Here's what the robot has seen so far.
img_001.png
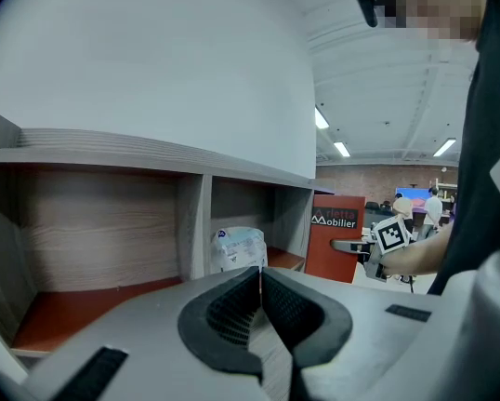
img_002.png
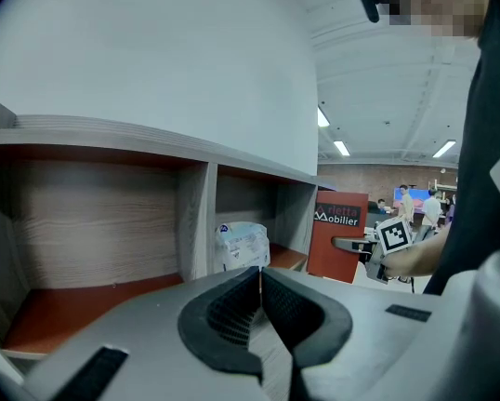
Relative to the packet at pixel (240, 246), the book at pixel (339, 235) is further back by 2.5 inches.
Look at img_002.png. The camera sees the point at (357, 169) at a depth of 161.1 inches.
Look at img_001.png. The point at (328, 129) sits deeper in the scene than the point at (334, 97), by 46.1 inches.
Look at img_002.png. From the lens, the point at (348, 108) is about 78.8 inches away.
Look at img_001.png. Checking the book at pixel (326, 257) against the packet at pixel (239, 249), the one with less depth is the packet.
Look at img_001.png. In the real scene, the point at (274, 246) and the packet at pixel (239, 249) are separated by 8.6 inches, point to point.
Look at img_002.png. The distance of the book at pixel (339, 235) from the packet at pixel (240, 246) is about 10.6 inches.
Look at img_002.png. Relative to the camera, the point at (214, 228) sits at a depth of 6.2 inches.
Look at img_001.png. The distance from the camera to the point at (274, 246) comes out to 18.2 inches.
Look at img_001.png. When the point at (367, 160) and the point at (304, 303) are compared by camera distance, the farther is the point at (367, 160).
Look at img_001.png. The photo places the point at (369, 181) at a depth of 149.8 inches.
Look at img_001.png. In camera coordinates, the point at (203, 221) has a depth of 6.5 inches.
